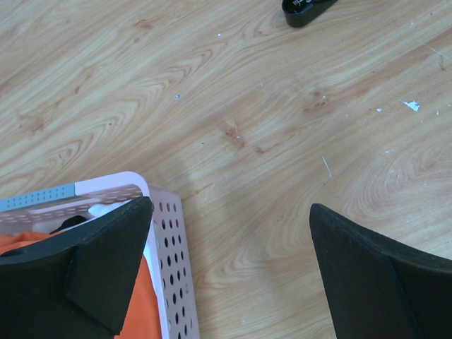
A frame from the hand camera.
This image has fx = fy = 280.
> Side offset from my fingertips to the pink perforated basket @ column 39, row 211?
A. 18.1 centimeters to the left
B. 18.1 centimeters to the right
A
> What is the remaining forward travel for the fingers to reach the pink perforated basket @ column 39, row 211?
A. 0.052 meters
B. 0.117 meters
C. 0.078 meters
A
